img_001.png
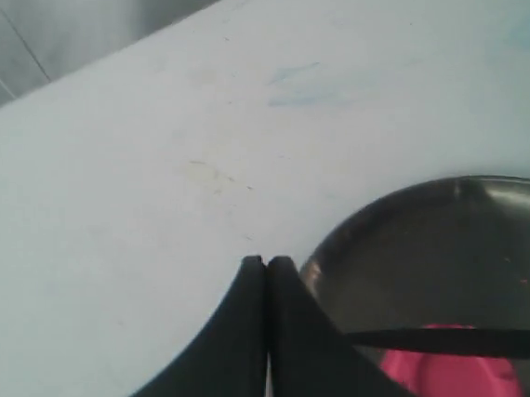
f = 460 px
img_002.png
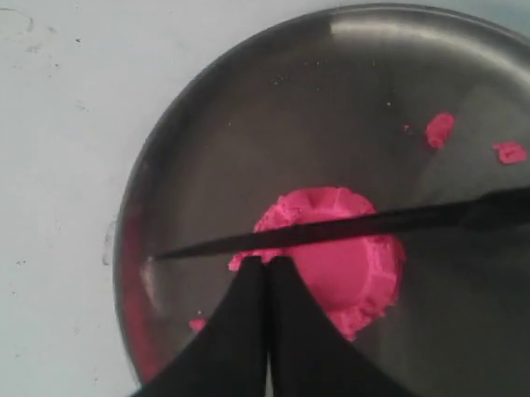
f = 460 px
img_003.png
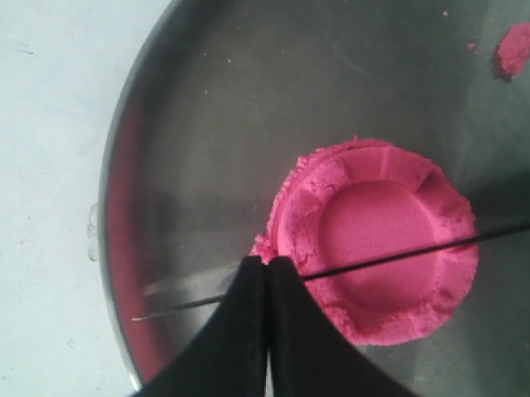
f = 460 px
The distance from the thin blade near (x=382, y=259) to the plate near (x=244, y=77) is 8.8 centimetres.
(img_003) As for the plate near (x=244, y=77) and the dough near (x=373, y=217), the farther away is the plate.
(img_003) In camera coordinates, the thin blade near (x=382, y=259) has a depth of 15.5 centimetres.
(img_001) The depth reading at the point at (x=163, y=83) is 46.0 centimetres.
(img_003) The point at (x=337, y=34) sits 18.1 centimetres from the camera.
